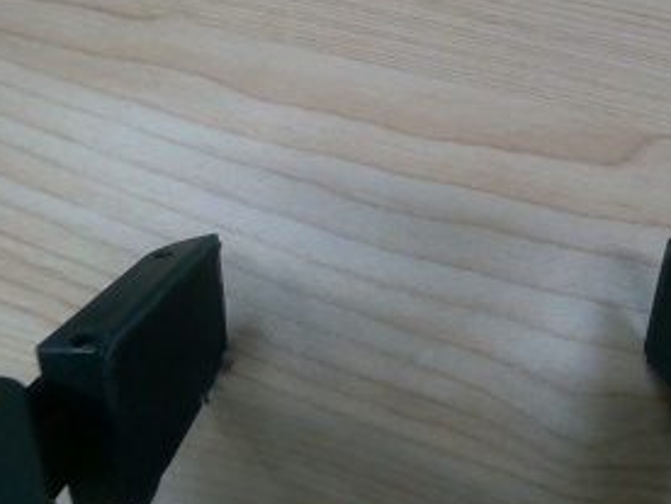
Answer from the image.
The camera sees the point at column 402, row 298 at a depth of 10.6 cm.
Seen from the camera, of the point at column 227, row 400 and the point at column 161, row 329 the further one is the point at column 227, row 400.
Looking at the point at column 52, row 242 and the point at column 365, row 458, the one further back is the point at column 52, row 242.
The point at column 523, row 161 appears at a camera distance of 11.8 cm.
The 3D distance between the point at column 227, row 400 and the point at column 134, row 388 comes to 3.5 cm.
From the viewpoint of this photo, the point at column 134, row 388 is 6.7 cm away.
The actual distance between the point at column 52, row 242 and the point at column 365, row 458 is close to 8.0 cm.
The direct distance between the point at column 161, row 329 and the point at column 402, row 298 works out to 5.0 cm.
